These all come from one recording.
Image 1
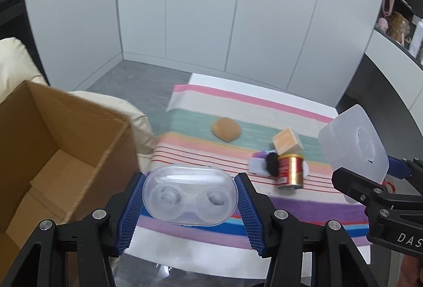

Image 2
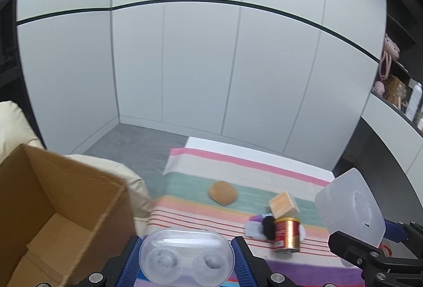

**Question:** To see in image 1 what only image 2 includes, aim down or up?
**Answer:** up

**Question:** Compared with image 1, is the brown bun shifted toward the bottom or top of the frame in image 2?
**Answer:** bottom

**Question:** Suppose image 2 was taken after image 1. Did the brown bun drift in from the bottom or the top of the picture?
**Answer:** the top

